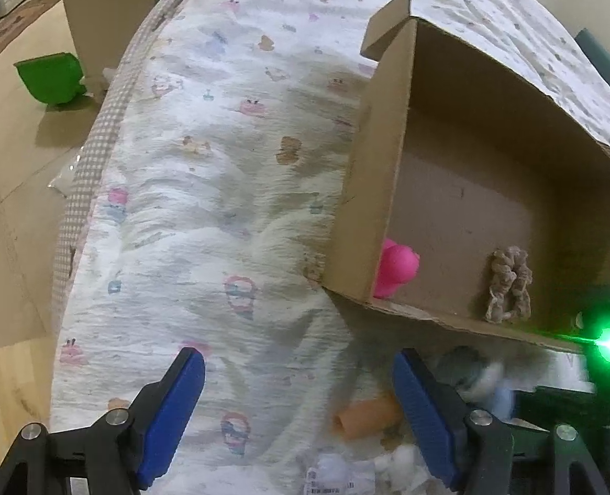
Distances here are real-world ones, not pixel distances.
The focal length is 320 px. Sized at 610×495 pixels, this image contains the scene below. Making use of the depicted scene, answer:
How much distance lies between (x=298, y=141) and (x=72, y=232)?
0.23m

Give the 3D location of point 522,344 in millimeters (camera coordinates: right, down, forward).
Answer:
(216, 92, 256)

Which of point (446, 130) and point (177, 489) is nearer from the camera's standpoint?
point (177, 489)

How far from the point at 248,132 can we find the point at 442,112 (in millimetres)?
172

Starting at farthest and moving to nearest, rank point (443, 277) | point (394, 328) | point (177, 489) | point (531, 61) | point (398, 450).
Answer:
point (531, 61) > point (443, 277) > point (394, 328) > point (398, 450) > point (177, 489)

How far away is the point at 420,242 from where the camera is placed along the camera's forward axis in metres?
0.26

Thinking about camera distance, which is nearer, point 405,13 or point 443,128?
point 405,13

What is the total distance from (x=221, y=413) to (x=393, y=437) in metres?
0.13

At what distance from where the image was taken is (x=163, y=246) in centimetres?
20.3

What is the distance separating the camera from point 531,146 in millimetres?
243

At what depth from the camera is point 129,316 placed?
0.591ft

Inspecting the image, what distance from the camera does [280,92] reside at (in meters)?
0.28

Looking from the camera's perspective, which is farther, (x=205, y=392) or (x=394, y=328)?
(x=394, y=328)

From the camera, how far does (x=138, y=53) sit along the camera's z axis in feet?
0.91

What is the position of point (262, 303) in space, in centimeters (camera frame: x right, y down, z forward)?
(-2.8, 3.6, 20.4)

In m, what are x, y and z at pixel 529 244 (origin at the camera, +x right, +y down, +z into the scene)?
(0.235, -0.007, 0.279)

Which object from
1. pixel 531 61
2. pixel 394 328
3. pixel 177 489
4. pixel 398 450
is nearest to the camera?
pixel 177 489

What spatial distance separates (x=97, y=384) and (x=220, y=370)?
8.4cm

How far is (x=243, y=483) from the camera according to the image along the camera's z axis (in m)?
0.17

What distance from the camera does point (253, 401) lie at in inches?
7.48

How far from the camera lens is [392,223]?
0.829ft

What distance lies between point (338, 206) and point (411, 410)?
0.18m

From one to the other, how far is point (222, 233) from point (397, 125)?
0.14 m
